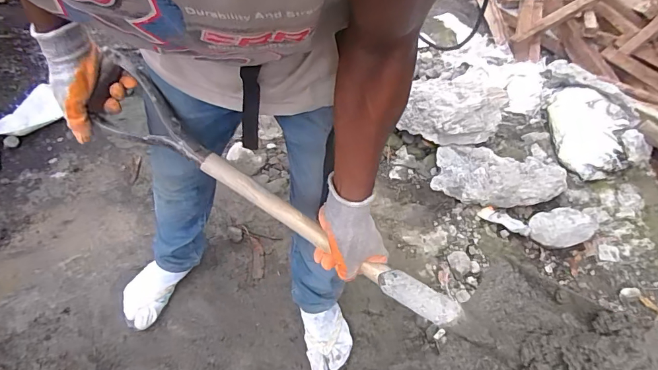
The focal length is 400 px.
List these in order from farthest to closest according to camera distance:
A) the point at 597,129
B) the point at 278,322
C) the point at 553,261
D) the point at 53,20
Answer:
the point at 597,129, the point at 553,261, the point at 278,322, the point at 53,20

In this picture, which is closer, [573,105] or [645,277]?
[645,277]

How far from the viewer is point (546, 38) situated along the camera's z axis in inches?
80.25

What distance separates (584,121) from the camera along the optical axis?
51.23 inches

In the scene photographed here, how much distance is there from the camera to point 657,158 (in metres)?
1.371

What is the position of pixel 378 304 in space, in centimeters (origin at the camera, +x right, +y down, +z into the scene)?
(12.7, 30.4, 101.5)

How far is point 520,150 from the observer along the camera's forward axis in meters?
1.321

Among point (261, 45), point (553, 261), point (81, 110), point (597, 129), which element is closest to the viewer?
point (261, 45)

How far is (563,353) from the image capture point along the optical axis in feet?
1.623

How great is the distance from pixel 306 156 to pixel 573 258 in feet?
3.079

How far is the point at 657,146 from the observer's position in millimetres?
1272

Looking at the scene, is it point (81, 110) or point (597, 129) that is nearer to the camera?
point (81, 110)

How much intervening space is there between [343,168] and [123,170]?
3.313ft

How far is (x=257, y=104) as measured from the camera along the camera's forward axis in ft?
1.744

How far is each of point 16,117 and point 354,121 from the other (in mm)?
1396

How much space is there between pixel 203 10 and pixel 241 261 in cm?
90.2

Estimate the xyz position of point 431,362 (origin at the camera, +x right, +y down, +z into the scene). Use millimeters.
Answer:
(243, 419, 942)

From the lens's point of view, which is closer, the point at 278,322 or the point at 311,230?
the point at 311,230

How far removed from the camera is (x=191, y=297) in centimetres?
100.8

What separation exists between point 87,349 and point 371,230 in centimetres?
79.4

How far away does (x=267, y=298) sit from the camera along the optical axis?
102.9 cm

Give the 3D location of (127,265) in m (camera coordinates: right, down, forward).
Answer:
(-0.537, 0.216, 1.063)

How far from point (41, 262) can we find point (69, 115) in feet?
2.201
